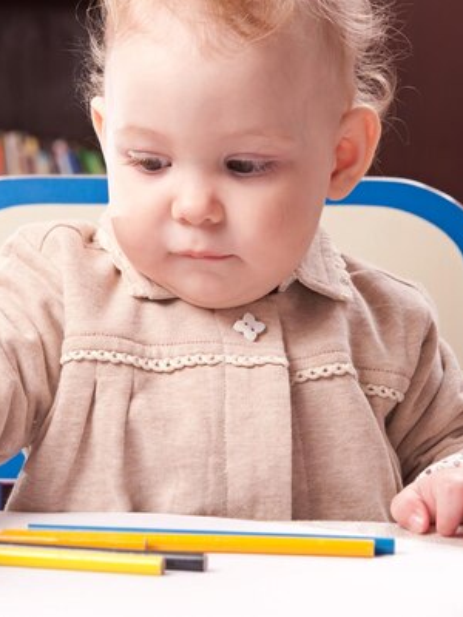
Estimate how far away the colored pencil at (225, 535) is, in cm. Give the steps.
Edge pixels: (30, 523), (394, 548)
Physical size across the line of sight: about 14.8 cm
Size in the image = sqrt((394 - 30)^2 + (548 - 523)^2) = 365 px
Focal length: about 2110 px
Distance from the camera = focal length * physical size / size in the image = 2110 * 14.8 / 365 = 85.6 cm
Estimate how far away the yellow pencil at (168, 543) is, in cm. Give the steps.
Edge pixels: (11, 534), (376, 546)
Physical size across the line of sight: about 14.5 cm
Size in the image = sqrt((376 - 11)^2 + (546 - 534)^2) = 365 px
Distance from the camera = focal length * physical size / size in the image = 2110 * 14.5 / 365 = 83.8 cm
